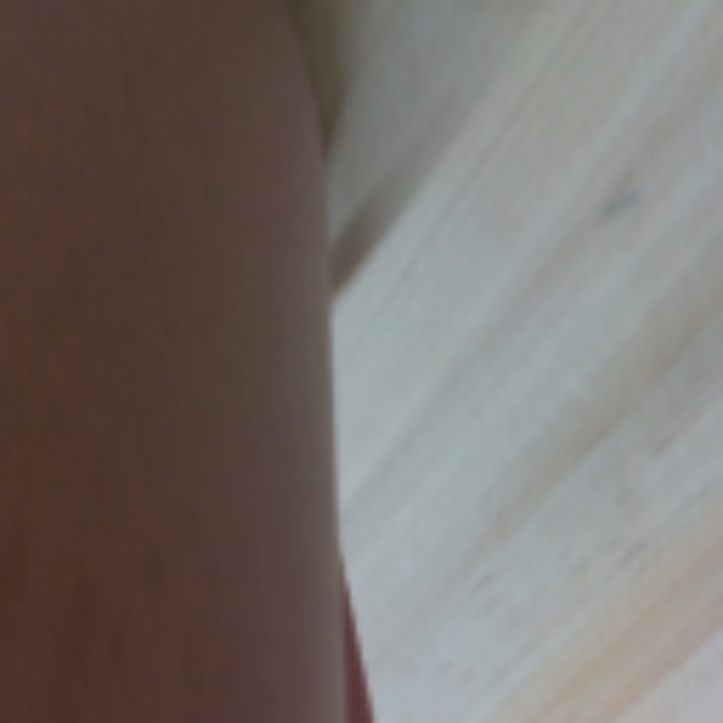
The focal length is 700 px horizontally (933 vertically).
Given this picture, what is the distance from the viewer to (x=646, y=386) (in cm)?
13.8

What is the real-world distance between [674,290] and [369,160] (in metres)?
0.060

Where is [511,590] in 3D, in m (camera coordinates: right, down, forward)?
(0.035, 0.041, 0.165)

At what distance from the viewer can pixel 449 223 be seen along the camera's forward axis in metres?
0.117

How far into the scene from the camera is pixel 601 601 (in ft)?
0.552

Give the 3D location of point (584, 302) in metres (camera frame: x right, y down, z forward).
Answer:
(0.040, -0.008, 0.127)

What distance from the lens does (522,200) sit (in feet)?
0.382

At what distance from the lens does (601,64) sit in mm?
107

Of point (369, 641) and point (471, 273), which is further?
point (369, 641)

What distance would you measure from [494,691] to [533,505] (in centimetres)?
5.2

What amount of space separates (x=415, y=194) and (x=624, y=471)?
69 mm

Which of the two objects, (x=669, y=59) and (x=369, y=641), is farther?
(x=369, y=641)

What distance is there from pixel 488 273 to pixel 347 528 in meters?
0.055

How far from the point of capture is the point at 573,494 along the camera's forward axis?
151 mm

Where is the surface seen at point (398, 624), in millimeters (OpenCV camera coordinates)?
(9, 48, 168)

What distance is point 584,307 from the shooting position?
12.8 centimetres

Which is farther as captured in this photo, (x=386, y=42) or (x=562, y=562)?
(x=562, y=562)

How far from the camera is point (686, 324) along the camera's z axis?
132 mm

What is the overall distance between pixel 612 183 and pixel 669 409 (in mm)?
44

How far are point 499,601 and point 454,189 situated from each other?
8.4cm

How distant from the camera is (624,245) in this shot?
0.122 meters
